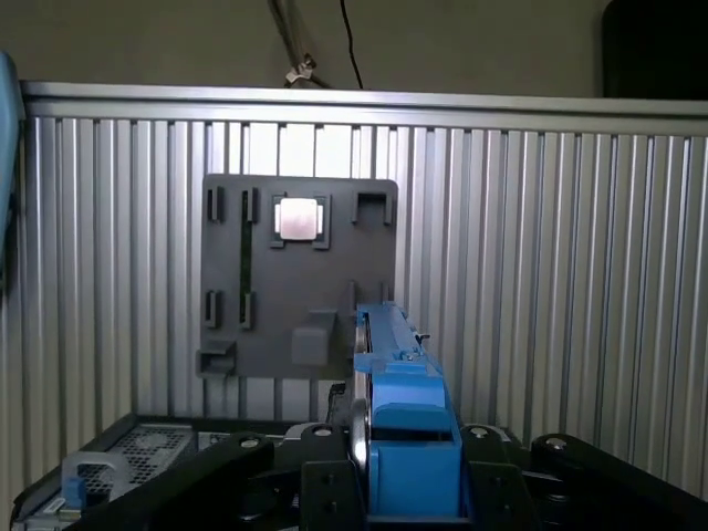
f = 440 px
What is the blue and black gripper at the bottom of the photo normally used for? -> It is used to grasp and hold objects so they can be picked up and moved.
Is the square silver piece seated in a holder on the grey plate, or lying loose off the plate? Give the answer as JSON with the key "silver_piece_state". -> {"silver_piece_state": "seated in a holder on the plate"}
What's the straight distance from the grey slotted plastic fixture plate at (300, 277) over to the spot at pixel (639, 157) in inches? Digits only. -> 15
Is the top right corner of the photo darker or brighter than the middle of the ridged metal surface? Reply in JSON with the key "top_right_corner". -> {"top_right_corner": "darker"}
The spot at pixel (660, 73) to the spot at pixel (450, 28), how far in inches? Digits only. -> 22
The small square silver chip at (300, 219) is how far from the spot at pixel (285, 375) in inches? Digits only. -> 7
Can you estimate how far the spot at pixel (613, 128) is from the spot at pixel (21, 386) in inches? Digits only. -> 28
